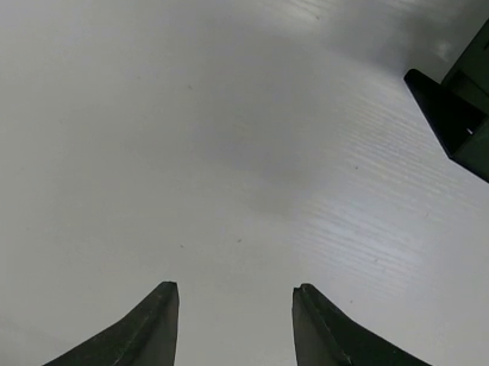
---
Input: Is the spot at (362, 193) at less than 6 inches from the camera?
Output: No.
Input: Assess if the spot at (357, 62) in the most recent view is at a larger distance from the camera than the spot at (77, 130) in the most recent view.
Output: No.
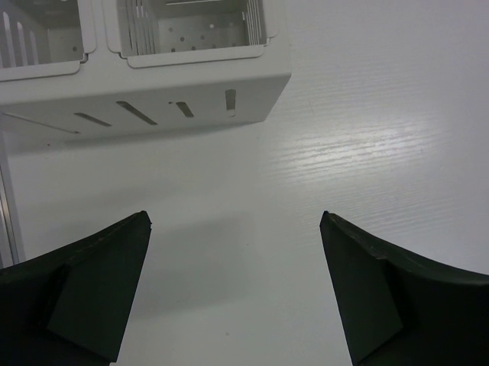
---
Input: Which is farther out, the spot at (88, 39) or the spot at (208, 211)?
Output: The spot at (208, 211).
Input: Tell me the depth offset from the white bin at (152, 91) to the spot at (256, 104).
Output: Approx. 2.2 inches.
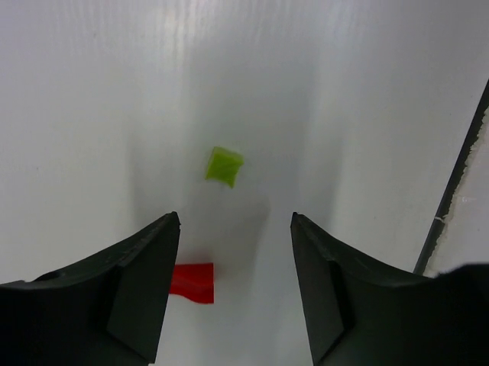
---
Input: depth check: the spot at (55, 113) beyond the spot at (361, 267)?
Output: Yes.
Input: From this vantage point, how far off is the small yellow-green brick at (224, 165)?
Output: Approx. 6.1 inches.
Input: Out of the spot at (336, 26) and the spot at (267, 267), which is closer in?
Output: The spot at (336, 26).
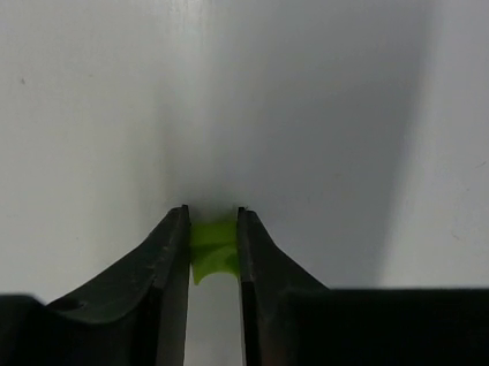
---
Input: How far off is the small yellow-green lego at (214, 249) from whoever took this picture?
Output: Approx. 5.8 inches.
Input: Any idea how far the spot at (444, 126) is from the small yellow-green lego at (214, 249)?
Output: Approx. 3.2 inches.
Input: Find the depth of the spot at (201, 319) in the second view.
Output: Approx. 11.0 inches.
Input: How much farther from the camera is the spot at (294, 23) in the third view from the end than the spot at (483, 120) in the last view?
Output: 5.8 inches.
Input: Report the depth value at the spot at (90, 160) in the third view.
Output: Approx. 6.1 inches.
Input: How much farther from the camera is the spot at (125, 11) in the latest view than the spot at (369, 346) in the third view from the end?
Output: 1.2 inches.
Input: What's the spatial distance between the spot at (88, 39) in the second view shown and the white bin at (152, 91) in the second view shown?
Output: Approx. 1.5 inches.
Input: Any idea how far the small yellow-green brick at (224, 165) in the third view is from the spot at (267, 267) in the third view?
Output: Approx. 3.0 inches.
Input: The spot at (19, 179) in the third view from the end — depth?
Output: Approx. 10.7 inches.
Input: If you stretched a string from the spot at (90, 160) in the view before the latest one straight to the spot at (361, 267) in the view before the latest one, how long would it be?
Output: Approx. 5.5 inches.
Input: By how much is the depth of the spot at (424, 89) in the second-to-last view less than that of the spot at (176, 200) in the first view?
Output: 6.0 inches.
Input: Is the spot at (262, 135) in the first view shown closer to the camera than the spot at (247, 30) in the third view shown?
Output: No.
